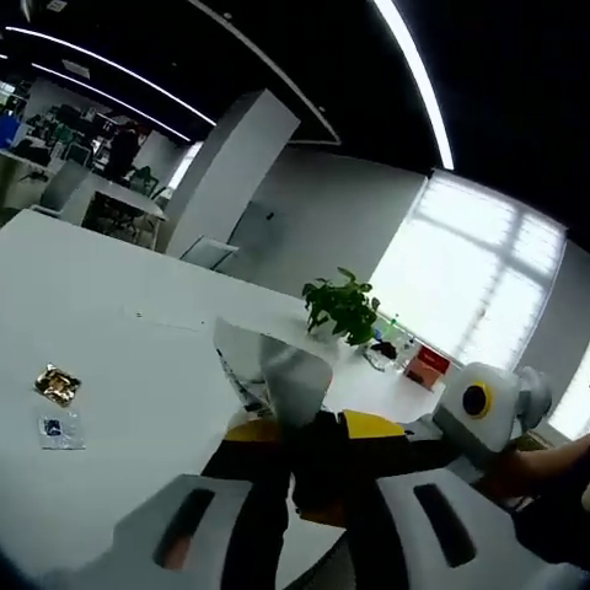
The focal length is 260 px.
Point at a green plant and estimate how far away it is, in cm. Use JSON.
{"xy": [346, 304], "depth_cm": 110.8}
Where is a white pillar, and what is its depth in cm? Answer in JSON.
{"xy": [236, 156], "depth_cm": 260.3}
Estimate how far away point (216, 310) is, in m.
0.836
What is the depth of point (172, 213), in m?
2.649
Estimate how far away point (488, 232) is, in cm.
218.9
